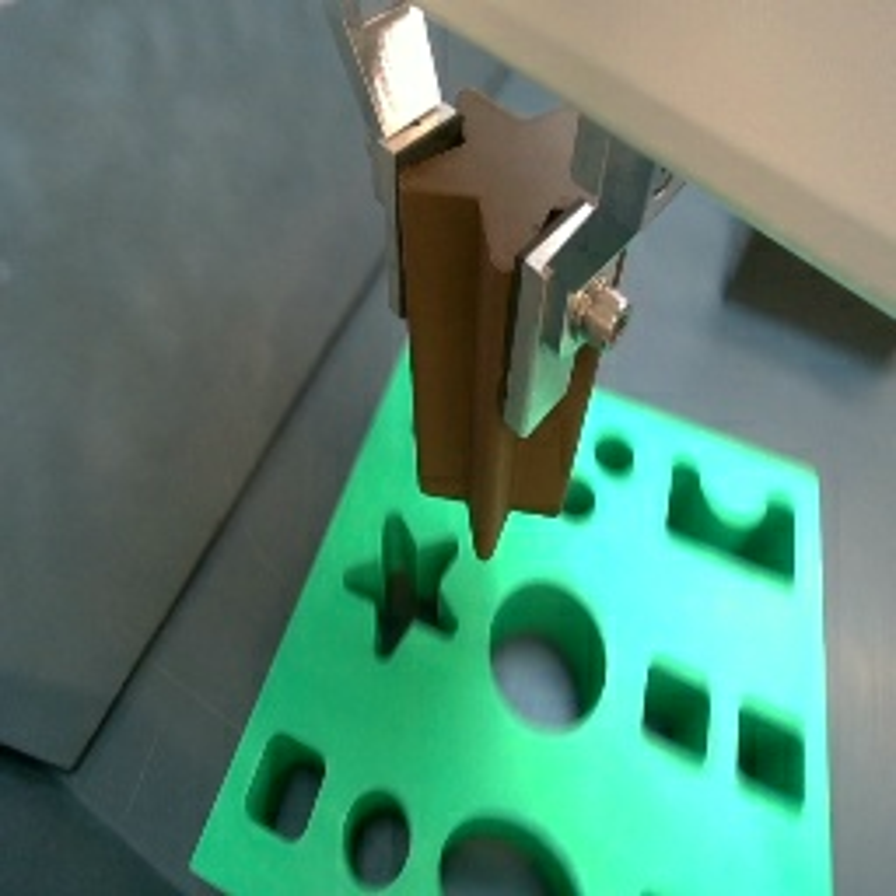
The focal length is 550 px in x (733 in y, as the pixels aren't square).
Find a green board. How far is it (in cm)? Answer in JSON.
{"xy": [677, 586], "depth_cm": 25.6}
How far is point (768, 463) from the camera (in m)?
0.286
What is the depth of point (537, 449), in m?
0.169
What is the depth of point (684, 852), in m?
0.208
